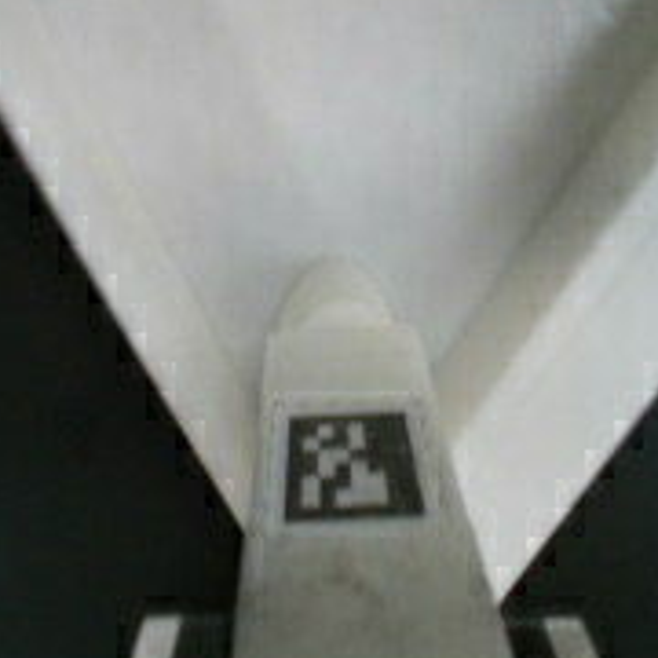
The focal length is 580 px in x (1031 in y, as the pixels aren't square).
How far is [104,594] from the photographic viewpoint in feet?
0.529

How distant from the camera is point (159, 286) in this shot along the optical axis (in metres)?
0.131

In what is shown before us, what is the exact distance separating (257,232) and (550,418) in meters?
0.076

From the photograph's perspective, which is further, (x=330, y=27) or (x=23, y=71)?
(x=330, y=27)

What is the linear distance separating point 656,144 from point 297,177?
0.084 metres

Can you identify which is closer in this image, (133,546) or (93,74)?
(93,74)

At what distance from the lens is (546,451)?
0.444 ft

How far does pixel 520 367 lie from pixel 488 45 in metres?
0.047

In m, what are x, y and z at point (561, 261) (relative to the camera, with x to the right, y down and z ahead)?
(0.055, -0.009, 0.139)

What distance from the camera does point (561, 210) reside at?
15.1cm

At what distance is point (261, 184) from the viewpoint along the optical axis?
0.147 m

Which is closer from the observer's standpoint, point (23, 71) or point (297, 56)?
point (23, 71)

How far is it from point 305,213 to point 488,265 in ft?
0.163

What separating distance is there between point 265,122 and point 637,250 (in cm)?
8.8

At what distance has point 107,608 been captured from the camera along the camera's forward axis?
16.2 centimetres

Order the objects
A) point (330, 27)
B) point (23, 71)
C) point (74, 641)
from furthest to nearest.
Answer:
point (74, 641) > point (330, 27) > point (23, 71)

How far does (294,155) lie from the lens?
146 millimetres

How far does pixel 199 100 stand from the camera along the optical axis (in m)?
0.142

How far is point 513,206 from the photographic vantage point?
15.3 cm

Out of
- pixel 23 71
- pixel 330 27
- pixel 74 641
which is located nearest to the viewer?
pixel 23 71

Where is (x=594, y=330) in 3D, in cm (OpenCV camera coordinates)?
(6.0, 0.0, 13.2)

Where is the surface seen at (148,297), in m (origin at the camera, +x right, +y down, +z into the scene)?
(-0.040, -0.004, 0.126)
